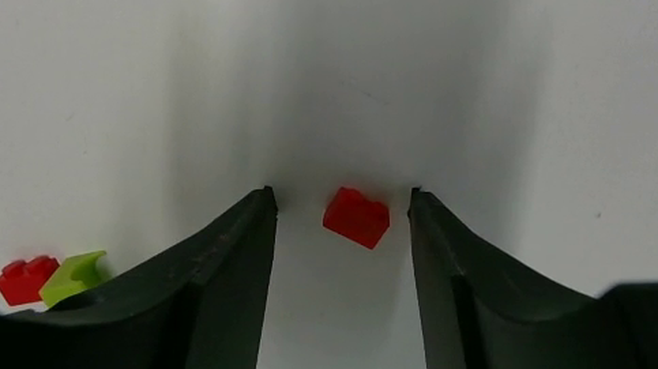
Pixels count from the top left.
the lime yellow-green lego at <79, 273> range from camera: 6in
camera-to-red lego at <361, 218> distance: 6in
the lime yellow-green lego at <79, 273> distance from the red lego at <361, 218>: 3in
